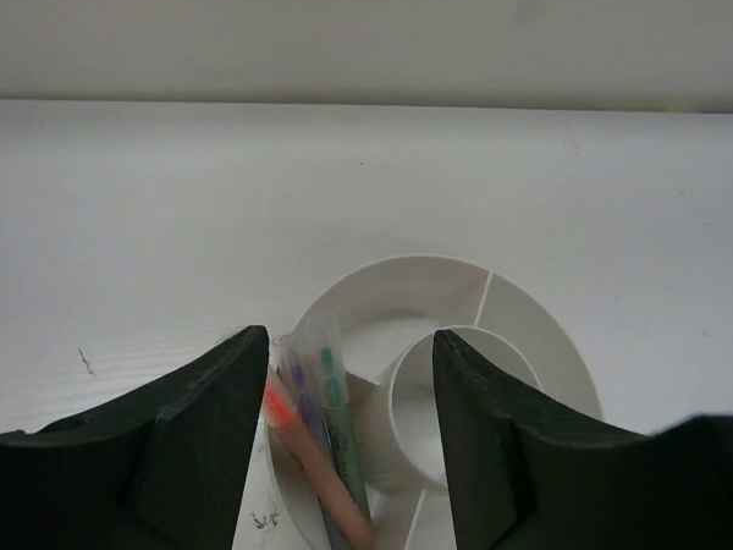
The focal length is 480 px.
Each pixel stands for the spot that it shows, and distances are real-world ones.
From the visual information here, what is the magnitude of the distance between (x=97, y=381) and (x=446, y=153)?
0.937ft

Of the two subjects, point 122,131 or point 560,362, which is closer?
point 560,362

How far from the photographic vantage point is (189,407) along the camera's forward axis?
86mm

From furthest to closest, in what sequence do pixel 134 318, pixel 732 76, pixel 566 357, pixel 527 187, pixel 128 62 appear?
pixel 732 76 → pixel 527 187 → pixel 128 62 → pixel 134 318 → pixel 566 357

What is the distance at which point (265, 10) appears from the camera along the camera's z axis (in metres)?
0.297

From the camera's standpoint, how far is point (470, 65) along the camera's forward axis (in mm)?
369

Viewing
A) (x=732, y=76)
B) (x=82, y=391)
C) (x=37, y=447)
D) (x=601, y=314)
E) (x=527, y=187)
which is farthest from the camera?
(x=732, y=76)

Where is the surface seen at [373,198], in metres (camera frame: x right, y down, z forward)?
(0.005, -0.055, 0.344)

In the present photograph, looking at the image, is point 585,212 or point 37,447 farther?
point 585,212

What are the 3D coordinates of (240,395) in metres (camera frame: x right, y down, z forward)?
(-0.031, 0.030, 0.118)

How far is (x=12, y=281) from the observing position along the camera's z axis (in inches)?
10.70

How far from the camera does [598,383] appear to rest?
318 millimetres

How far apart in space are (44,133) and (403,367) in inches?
11.52

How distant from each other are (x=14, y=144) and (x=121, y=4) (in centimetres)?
11.7

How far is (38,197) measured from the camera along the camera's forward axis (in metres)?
0.296

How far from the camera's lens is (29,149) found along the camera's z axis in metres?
0.308

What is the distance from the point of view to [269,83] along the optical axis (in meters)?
0.351

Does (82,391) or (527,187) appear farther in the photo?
(527,187)

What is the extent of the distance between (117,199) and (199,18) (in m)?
0.124

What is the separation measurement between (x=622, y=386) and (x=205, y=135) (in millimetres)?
337

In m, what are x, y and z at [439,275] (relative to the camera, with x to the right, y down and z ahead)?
(0.037, 0.000, 0.241)

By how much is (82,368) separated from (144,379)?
34 millimetres

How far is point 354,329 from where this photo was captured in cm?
29.5
